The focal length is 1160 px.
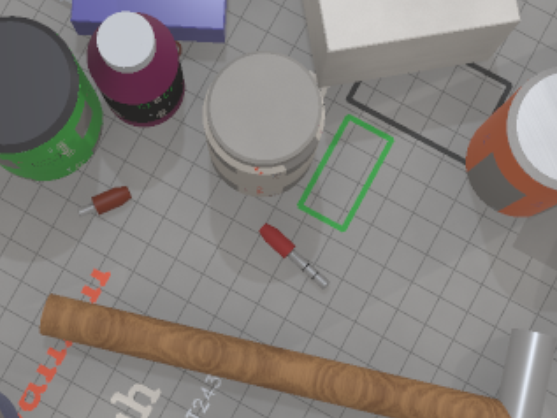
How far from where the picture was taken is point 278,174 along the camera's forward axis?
2.028 ft

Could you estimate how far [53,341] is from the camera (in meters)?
0.694

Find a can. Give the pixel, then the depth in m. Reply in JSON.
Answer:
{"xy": [550, 143], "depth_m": 0.592}

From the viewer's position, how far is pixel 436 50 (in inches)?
26.35

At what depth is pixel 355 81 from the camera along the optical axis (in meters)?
0.717

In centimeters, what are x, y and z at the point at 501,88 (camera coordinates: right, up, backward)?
(13.8, 7.5, -72.0)

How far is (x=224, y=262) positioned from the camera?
2.305 feet

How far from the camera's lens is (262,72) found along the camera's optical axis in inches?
23.50

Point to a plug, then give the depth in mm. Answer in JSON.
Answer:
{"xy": [289, 252], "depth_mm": 694}

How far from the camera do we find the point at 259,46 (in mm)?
719

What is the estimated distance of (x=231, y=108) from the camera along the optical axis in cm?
59.4

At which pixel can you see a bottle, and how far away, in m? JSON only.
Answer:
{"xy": [136, 69], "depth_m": 0.608}
